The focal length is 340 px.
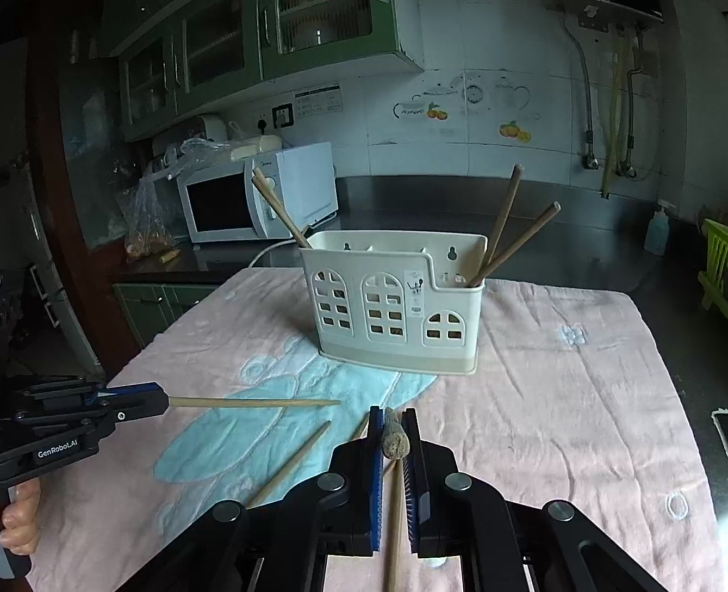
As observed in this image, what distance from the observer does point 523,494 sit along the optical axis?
215mm

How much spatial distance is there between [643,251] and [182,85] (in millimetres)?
1473

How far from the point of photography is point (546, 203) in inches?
36.01

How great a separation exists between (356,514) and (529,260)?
2.272 ft

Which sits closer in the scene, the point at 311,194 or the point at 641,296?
the point at 641,296

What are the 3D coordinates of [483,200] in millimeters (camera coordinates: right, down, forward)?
(371, -311, 990)

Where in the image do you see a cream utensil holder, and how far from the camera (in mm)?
(397, 304), 337 mm

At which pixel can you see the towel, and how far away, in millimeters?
(579, 399), 291 millimeters

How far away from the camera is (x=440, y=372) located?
360mm

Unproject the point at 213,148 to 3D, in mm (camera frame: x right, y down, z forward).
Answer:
(-471, -470, 901)

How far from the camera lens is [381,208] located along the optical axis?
1123mm

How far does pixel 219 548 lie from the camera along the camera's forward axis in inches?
1.97

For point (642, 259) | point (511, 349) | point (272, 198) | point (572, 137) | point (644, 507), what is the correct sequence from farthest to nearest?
point (572, 137) > point (642, 259) > point (511, 349) > point (272, 198) > point (644, 507)

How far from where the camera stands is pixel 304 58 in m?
0.68

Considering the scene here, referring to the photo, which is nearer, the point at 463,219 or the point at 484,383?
the point at 484,383

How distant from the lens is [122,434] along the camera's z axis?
0.31 metres

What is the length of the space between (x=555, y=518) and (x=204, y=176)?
1083 millimetres

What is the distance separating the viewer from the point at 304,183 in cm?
90.8

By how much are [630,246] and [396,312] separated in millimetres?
838
